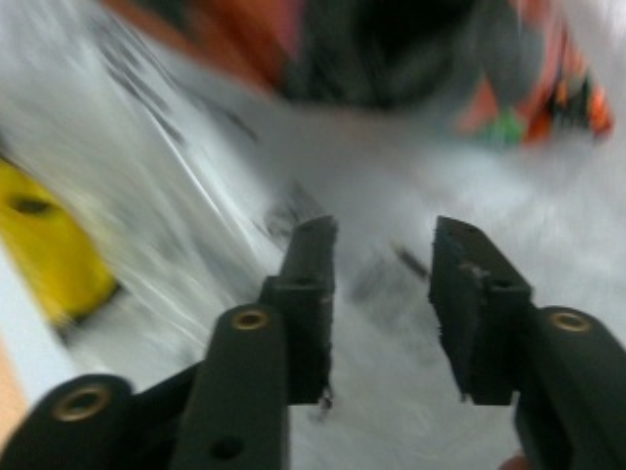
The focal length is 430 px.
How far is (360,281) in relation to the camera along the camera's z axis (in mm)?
157

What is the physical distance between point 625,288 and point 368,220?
0.327 ft

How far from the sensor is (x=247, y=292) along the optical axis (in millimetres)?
153

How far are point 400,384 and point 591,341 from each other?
0.296ft

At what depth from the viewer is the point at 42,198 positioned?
13.7 cm

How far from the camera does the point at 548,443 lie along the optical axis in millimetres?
62

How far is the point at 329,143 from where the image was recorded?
0.18 meters

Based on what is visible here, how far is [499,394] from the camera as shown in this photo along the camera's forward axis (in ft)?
0.26

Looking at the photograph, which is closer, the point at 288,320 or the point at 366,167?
the point at 288,320

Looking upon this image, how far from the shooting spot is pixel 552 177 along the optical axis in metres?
0.17

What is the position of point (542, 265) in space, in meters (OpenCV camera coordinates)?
(0.088, 0.012, 0.157)

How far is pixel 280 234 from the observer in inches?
6.44

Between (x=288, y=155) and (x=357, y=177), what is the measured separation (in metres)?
0.03

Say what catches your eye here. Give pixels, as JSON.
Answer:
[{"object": "blurred white film", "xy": [613, 194]}]

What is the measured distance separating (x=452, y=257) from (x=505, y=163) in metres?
0.11

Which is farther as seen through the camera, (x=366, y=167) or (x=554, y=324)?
(x=366, y=167)

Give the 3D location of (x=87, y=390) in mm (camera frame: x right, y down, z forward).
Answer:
(-32, 22, 63)

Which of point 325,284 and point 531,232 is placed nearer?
point 325,284
